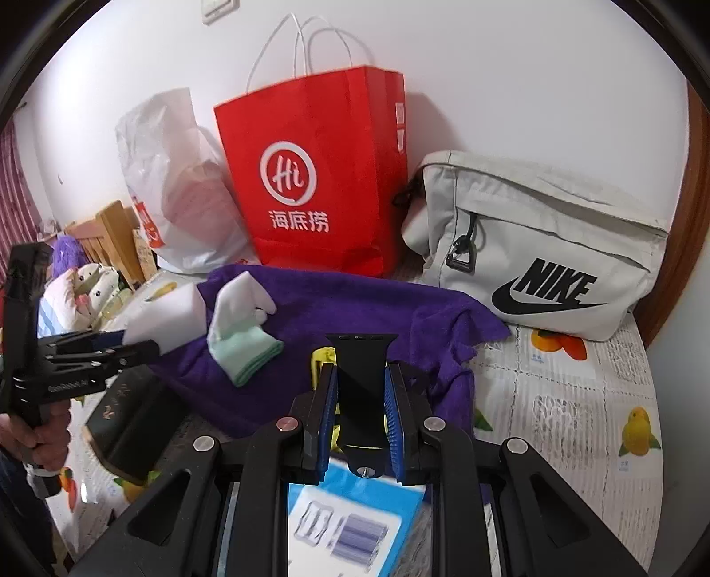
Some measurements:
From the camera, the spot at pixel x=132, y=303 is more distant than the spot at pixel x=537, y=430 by 20.8 centimeters.
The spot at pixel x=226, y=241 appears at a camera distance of 40.9 centimeters.
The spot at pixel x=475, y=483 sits 5.0 centimeters from the camera.
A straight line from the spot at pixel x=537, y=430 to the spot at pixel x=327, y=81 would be 40.4 centimeters long.
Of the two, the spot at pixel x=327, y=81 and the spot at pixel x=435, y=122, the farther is the spot at pixel x=435, y=122.
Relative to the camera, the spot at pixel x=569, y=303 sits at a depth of 23.7 centimeters.
